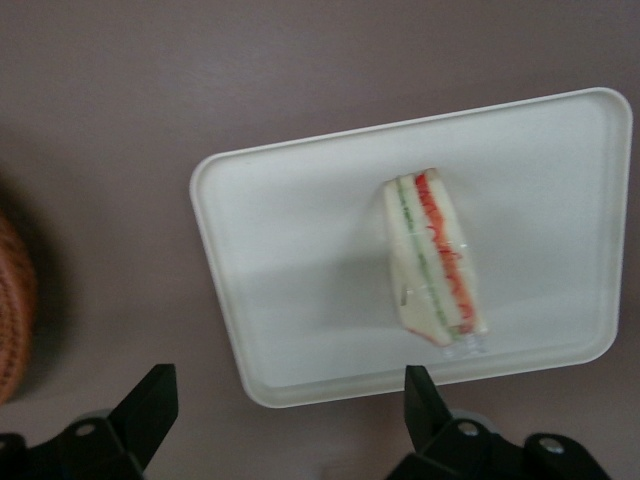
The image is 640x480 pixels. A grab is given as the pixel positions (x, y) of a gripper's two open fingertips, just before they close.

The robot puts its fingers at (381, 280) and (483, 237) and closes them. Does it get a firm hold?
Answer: Yes

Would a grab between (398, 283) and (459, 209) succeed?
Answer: No

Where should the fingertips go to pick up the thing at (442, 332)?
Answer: [[388, 266], [477, 251]]

